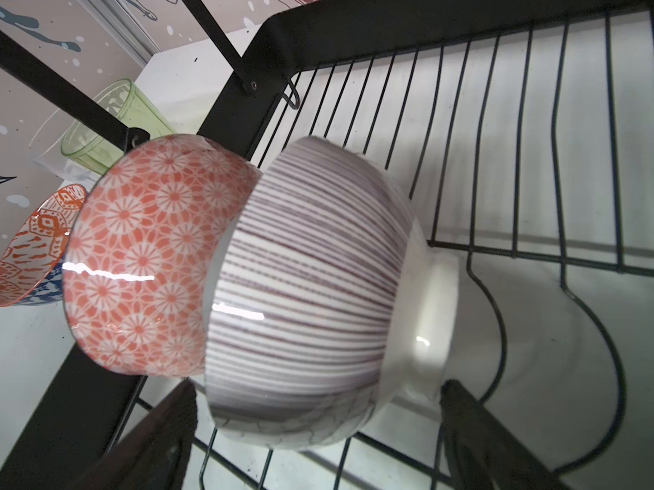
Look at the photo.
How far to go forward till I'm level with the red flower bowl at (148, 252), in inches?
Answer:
1.1 inches
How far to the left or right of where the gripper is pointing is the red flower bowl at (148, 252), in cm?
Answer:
5.9 centimetres to the left
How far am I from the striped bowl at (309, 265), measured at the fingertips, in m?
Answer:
0.047 metres
